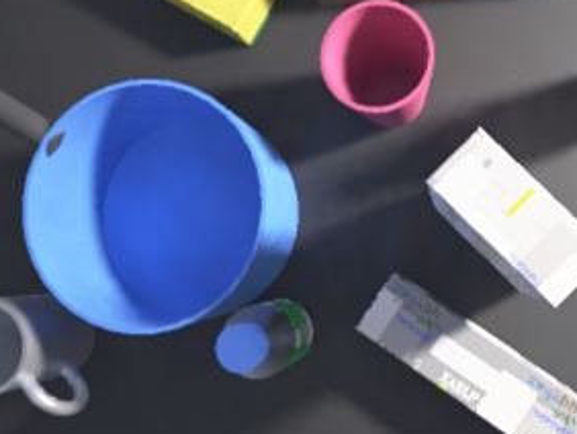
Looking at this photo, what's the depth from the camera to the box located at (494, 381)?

436 millimeters

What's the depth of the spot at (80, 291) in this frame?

485 millimeters

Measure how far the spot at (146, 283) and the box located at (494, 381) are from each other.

284 millimeters

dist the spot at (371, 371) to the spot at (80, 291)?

219 millimeters

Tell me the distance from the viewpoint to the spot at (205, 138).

542 millimeters

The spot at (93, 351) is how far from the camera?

558 millimeters

